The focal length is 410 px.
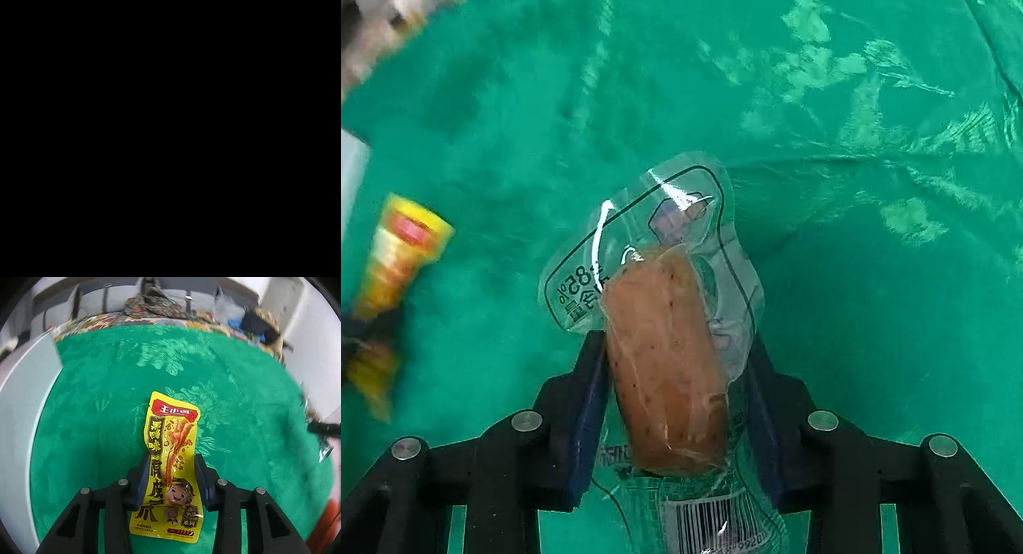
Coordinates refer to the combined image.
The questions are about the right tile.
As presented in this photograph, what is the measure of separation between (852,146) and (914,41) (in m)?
0.075

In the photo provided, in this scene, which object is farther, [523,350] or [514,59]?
[514,59]

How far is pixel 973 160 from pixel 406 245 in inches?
13.36

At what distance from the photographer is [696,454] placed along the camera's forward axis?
97mm

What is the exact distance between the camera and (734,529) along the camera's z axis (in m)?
0.097

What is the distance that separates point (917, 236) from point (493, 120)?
0.279 m

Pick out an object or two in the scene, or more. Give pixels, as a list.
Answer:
- clear-wrapped sausage (664, 363)

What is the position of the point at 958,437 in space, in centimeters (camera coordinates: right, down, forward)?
(9.9, 6.0, 11.5)

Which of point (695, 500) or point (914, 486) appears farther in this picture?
point (695, 500)

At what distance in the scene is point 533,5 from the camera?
299 mm

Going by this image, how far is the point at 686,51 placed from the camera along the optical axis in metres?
0.208

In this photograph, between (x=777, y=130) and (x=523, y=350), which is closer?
(x=777, y=130)

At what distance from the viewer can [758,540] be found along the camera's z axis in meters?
0.097

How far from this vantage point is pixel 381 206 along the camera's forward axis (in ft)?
1.016

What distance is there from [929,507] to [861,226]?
11.3cm

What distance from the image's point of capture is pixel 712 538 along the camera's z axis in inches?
3.82

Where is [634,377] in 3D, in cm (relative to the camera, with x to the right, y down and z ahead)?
(-1.2, 2.6, 10.3)

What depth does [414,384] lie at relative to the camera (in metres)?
0.226
